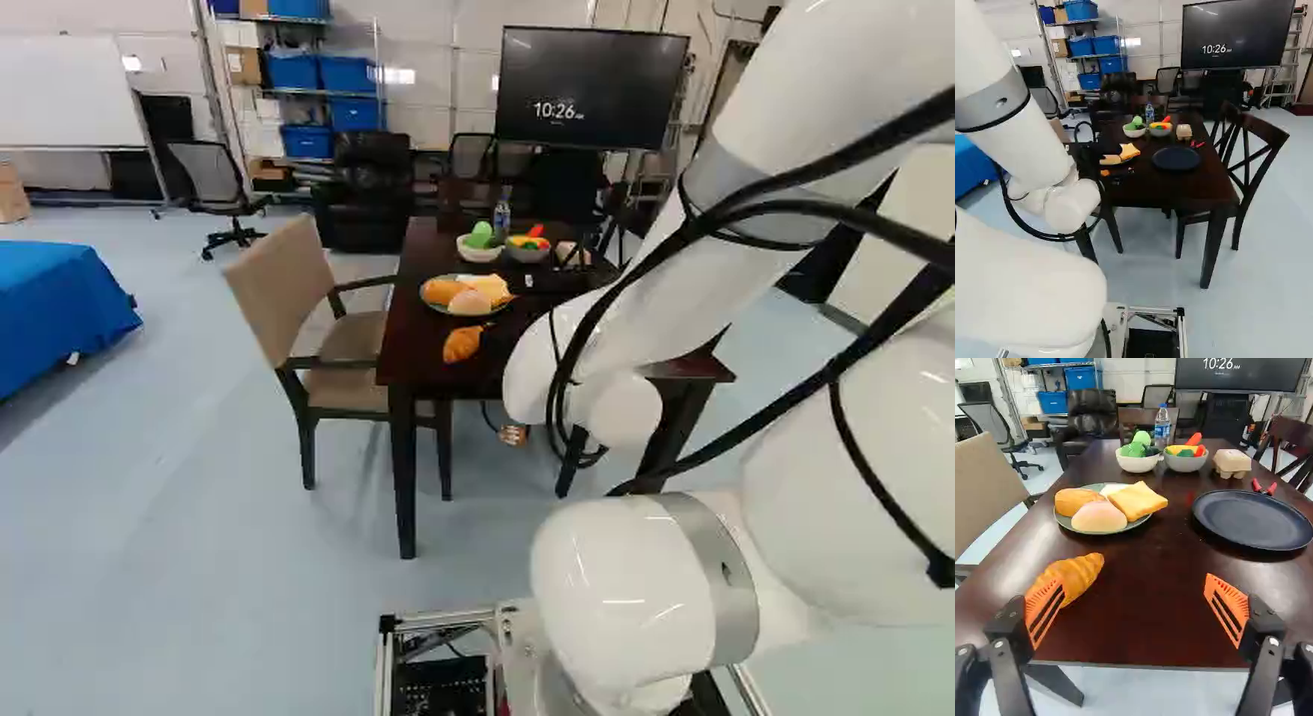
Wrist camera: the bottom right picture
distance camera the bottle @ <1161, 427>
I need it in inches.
27.5 inches
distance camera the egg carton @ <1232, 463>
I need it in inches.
23.4 inches
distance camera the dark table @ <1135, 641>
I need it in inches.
8.6 inches
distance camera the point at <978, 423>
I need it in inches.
81.7 inches
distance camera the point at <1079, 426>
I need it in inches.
103.2 inches
